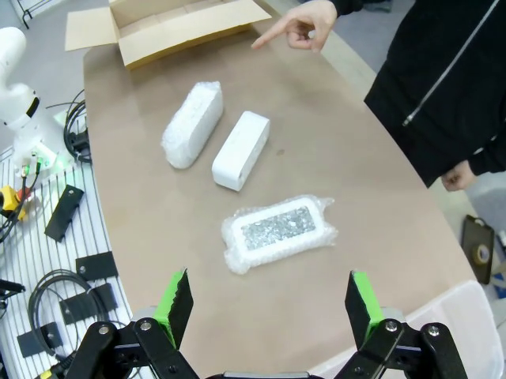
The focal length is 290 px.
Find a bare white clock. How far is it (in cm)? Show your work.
Position in the image: (241, 151)
Opposite edges: (221, 186), (259, 115)
Apparent span = √((259 - 221)² + (186 - 115)²) = 81 px
True span ≈ 14.0 cm
Depth = focal length × true span / apparent span = 290 × 14.0 / 81 = 50.1 cm
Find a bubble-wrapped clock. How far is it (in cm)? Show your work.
Position in the image: (278, 229)
Opposite edges: (228, 246), (323, 215)
Apparent span = √((323 - 228)² + (246 - 215)²) = 100 px
True span ≈ 15.4 cm
Depth = focal length × true span / apparent span = 290 × 15.4 / 100 = 44.7 cm
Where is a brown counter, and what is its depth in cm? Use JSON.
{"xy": [356, 158], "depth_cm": 53.7}
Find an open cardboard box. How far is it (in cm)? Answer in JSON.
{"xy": [183, 27], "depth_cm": 55.0}
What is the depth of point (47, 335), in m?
0.498
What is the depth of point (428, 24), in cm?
44.6
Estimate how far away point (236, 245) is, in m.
0.416
